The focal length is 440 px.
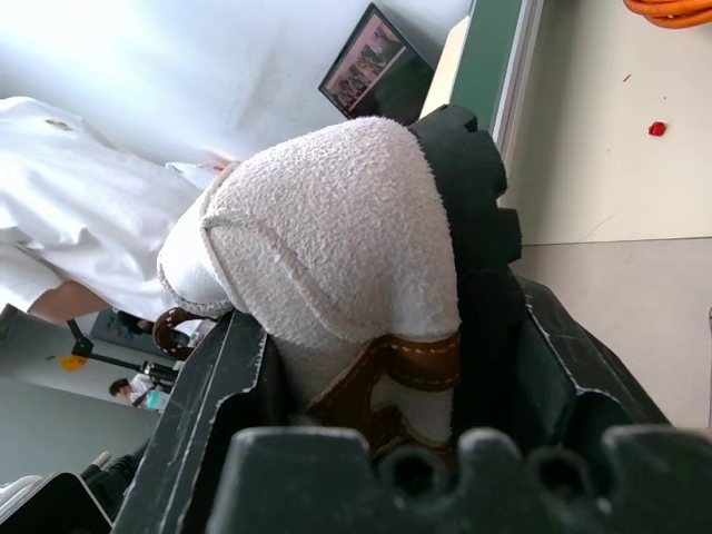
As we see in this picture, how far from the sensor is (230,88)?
106.8 centimetres

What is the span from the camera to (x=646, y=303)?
255mm

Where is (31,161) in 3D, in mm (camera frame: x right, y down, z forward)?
(-629, -199, 850)

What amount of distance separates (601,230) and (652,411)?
27.7cm

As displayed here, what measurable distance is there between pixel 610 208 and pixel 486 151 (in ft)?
0.904

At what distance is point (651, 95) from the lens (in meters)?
0.304

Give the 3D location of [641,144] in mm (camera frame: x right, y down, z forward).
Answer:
(196, -81, 297)

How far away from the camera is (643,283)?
0.261 meters

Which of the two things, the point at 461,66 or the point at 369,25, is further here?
the point at 369,25

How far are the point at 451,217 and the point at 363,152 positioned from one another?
17 mm

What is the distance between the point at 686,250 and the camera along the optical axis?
24.5 centimetres

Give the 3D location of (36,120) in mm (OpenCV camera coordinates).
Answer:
(-679, -307, 931)

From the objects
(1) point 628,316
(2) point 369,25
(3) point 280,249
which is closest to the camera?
(3) point 280,249

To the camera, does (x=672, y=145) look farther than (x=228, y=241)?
Yes

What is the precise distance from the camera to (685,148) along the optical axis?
0.878 feet

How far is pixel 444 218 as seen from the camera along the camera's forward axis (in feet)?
0.212

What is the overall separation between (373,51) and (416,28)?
0.102 metres

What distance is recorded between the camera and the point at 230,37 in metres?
0.918

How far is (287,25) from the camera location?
0.874 meters

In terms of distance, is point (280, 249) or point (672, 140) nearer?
point (280, 249)

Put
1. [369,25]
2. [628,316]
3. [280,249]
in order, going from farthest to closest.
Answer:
[369,25] > [628,316] > [280,249]

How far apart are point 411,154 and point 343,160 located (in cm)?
1.0

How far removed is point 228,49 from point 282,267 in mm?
1040
